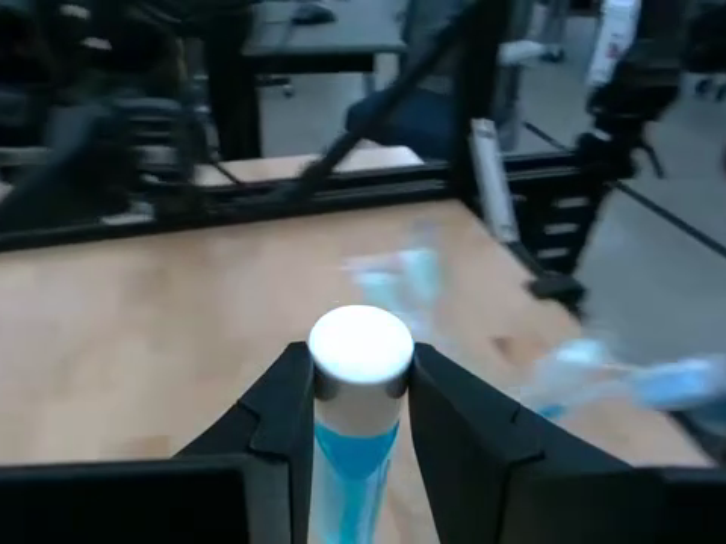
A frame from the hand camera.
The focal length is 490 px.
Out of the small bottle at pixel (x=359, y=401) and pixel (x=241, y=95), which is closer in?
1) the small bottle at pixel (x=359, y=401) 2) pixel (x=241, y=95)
1
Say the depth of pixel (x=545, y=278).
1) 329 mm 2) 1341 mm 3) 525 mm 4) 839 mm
3
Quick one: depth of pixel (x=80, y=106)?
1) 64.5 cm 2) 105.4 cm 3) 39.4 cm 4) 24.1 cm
4
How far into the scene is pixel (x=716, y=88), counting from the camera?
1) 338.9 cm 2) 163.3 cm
1
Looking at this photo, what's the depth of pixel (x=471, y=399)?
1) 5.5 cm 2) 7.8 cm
2
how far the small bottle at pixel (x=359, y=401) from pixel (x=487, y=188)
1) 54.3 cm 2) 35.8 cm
1
